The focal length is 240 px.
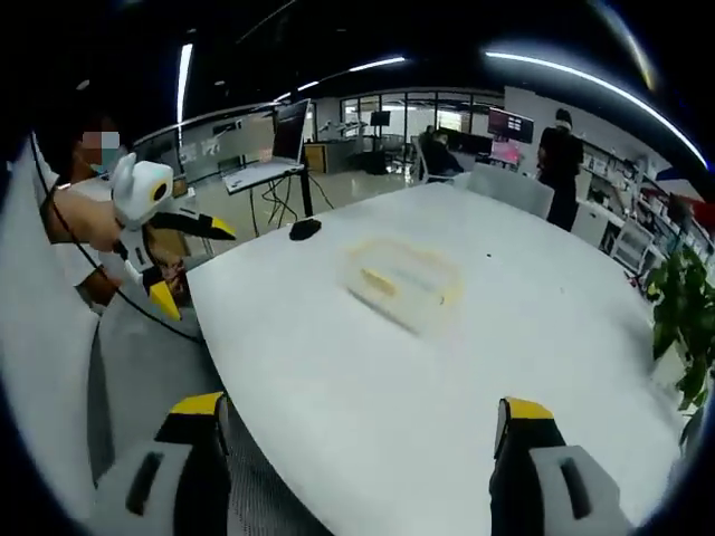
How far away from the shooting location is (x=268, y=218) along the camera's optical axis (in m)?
2.534

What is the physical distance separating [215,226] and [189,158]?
5.772 meters

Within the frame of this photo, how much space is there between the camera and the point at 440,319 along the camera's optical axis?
0.357 m

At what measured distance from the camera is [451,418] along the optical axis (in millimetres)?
229

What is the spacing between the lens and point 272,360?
30.4 centimetres

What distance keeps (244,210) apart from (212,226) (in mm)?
2942

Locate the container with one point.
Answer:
(403, 281)

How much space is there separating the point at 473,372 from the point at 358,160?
517.6 centimetres

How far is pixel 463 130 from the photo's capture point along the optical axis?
11.722 ft

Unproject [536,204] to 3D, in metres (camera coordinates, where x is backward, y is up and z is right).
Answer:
(-0.808, 0.365, 0.816)

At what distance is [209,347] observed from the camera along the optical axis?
315 mm

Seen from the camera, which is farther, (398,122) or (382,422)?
(398,122)

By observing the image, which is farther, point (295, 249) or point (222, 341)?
point (295, 249)

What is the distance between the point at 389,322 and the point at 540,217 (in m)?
0.968

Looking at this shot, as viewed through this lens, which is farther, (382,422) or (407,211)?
(407,211)

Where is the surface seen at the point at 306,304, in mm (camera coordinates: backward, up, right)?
(-396, -34, -89)

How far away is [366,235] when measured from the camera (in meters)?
0.597

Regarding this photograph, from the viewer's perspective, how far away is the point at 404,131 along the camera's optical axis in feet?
14.058
